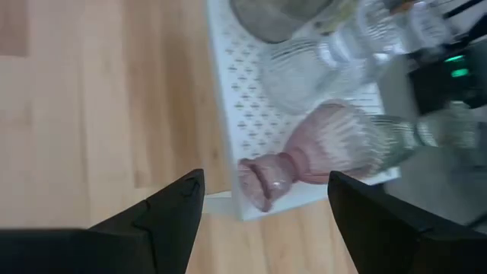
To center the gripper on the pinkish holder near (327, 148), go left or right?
right

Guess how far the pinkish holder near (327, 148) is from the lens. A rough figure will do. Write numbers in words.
six inches

